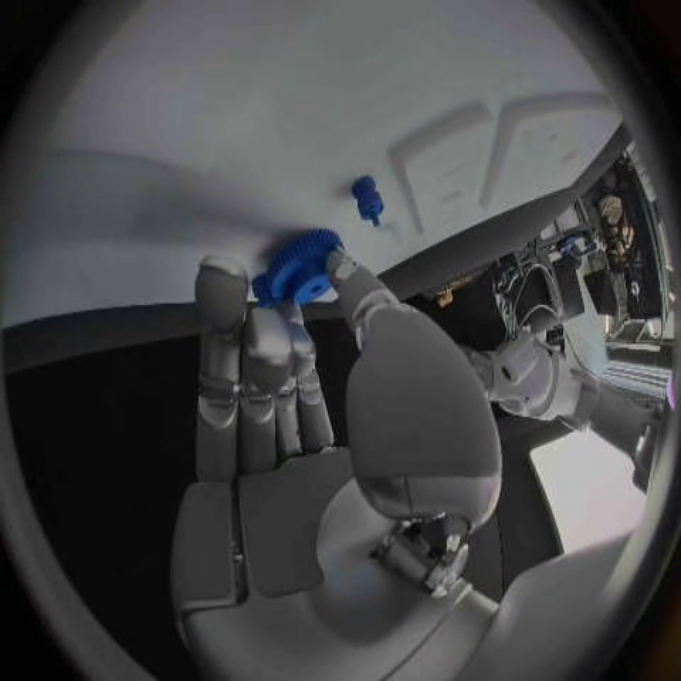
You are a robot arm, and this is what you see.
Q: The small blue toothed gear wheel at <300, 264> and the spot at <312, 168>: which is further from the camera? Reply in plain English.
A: Looking at the small blue toothed gear wheel at <300, 264> and the spot at <312, 168>, the one further back is the small blue toothed gear wheel at <300, 264>.
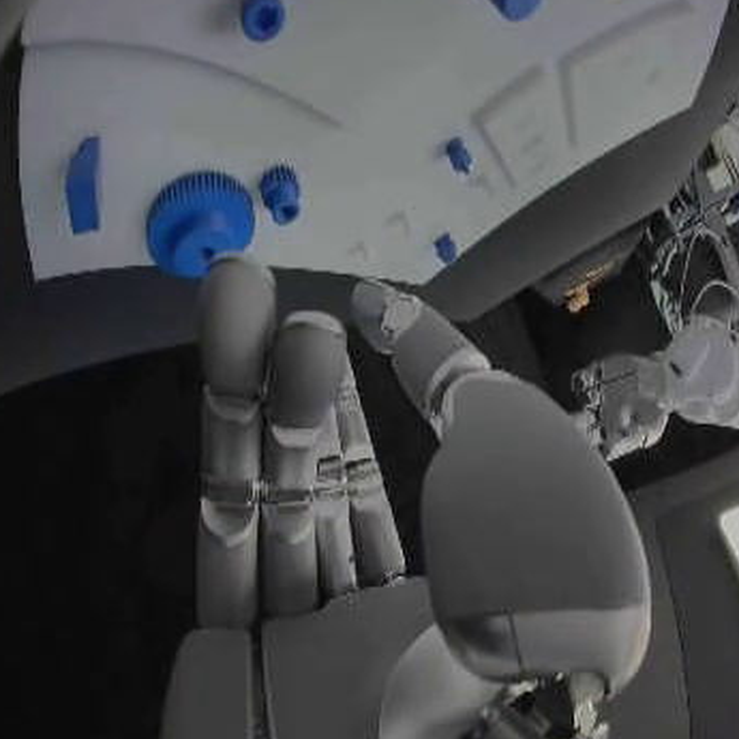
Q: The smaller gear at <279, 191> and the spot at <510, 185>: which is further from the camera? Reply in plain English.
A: Looking at the smaller gear at <279, 191> and the spot at <510, 185>, the one further back is the spot at <510, 185>.
